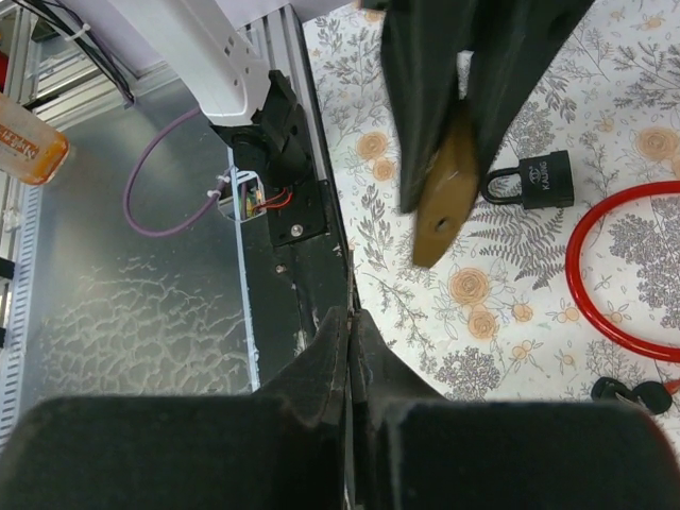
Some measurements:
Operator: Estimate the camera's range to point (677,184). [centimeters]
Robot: 42.0 cm
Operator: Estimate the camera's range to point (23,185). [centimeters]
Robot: 76.6 cm
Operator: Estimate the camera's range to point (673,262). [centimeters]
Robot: 40.6 cm
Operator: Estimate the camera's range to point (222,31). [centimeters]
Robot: 38.8 cm
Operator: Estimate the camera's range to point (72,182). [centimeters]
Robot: 72.7 cm
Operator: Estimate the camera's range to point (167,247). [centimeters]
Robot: 61.2 cm
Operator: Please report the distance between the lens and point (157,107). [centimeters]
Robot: 72.5 cm
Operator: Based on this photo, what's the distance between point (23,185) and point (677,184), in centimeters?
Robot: 90.8 cm
